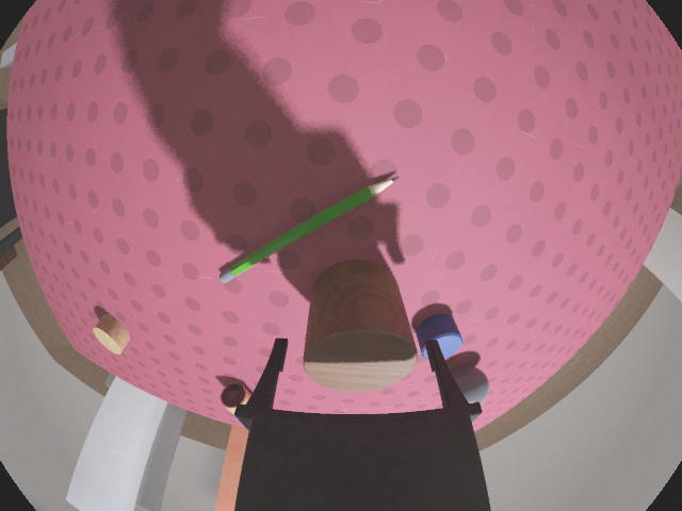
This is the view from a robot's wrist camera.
Q1. Align with the battery: left or right?
A1. Relative to the gripper, the battery is on the left.

Q2. Is the pencil right of the gripper or left of it?
A2. To reach the pencil, the hand has to go left.

Q3. how far the spot at (146, 309) from gripper fingers
A3. The gap between the jaw tips and the spot at (146, 309) is about 7.7 inches.

